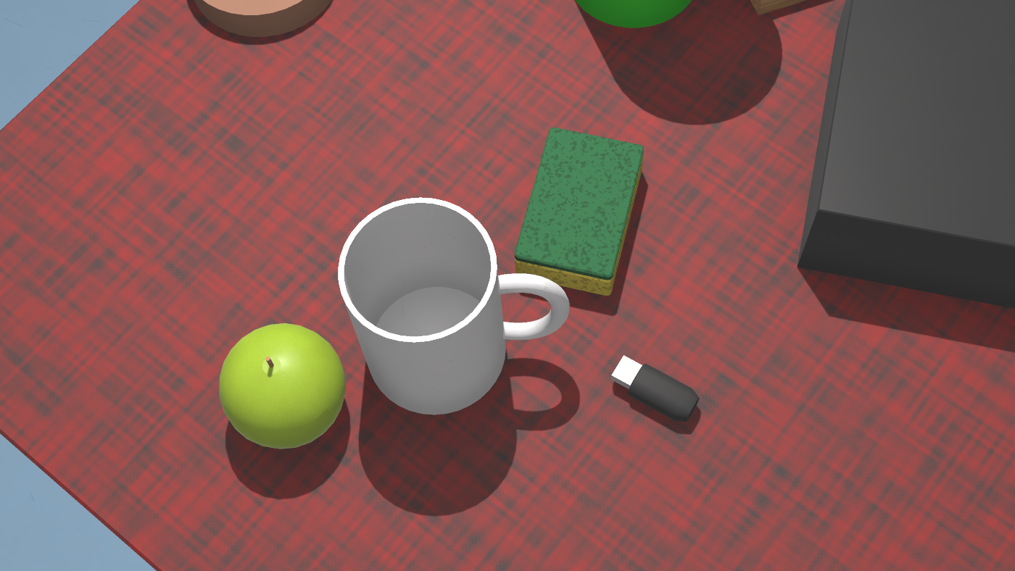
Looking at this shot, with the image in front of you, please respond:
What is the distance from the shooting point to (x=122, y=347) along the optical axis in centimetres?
81.4

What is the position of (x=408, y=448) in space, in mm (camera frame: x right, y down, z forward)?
(-56, 91, 782)

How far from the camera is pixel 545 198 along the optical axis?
81.0 centimetres

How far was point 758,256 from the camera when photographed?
822 mm

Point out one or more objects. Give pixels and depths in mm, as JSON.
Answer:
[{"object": "sponge", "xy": [579, 210], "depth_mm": 806}]

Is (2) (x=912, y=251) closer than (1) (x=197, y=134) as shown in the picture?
Yes

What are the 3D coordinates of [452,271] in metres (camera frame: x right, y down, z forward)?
(-0.032, -0.008, 0.794)

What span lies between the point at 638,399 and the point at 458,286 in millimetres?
124

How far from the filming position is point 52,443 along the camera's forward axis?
2.597 ft

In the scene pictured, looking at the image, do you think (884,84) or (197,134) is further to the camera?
(197,134)

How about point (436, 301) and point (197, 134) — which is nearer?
point (436, 301)

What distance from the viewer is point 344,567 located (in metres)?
0.756

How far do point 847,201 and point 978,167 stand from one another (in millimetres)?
75

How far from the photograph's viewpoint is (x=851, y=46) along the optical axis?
31.18 inches

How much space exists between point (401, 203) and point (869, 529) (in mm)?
307

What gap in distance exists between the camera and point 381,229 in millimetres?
733

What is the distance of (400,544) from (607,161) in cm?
25.1

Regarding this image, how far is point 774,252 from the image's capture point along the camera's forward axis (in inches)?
32.38
